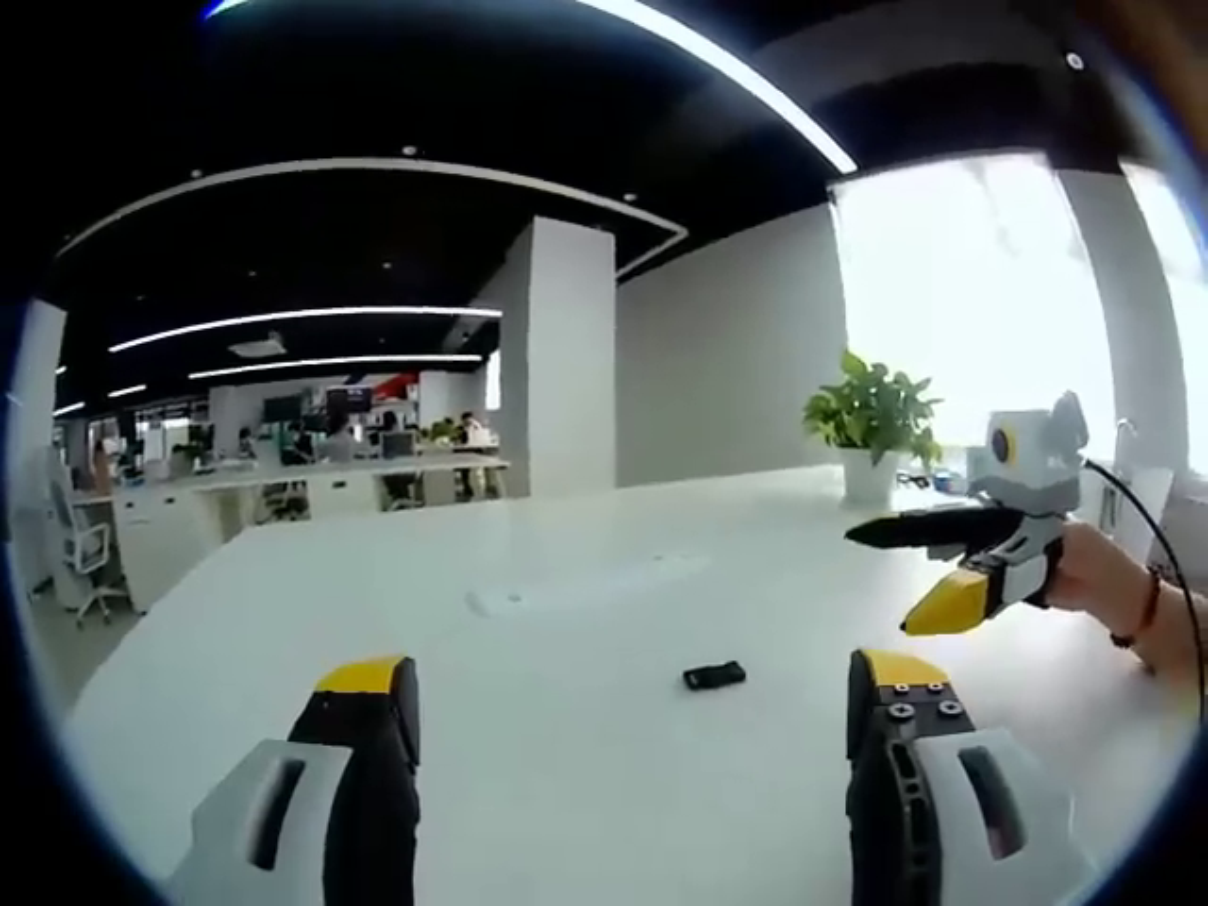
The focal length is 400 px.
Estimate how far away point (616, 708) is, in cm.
21.1
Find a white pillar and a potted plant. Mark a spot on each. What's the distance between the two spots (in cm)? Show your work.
White pillar: pixel (555, 282), depth ≈ 269.3 cm
Potted plant: pixel (874, 416), depth ≈ 75.1 cm
Offset across the image ≈ 165.7 cm
Depth offset = 269.3 − 75.1 = 194.2 cm
Distance = √(offset across the image² + depth offset²) = √(165.7² + 194.2²) = 255.3 cm
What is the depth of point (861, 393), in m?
0.79
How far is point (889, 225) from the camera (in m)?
1.67
